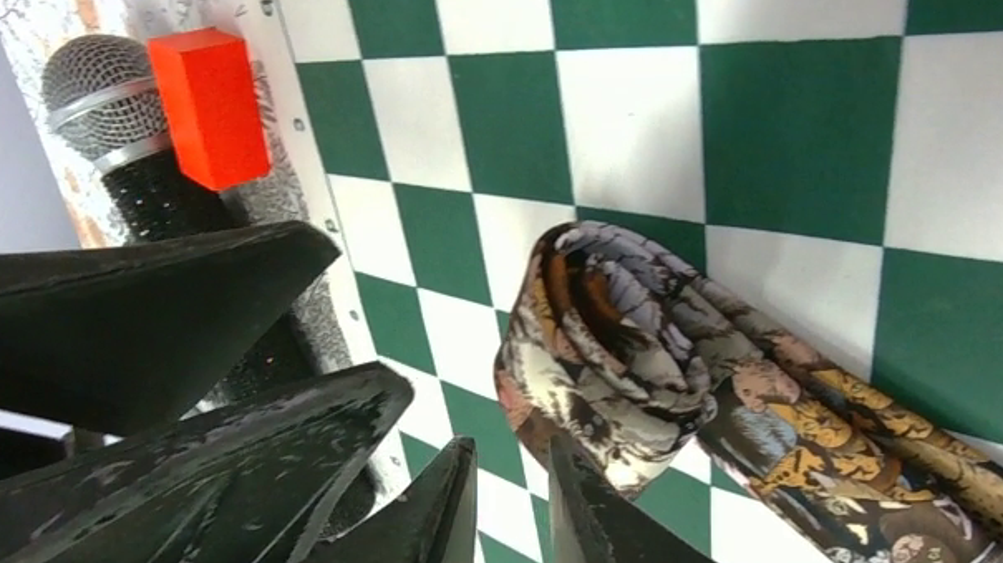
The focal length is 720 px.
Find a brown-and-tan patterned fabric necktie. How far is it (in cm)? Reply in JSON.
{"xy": [642, 361], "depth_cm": 15.1}
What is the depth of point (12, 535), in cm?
10.9
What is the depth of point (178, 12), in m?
0.271
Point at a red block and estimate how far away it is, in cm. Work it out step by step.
Position in the image: (203, 75)
Edges: (193, 32), (231, 186)
Size in the image = √((231 − 193)² + (186 − 32)²) = 159 px
Real size ≈ 5.3 cm
Distance = focal length × real size ÷ size in the image = 720 × 5.3 ÷ 159 = 24.0 cm
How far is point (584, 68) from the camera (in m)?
0.160
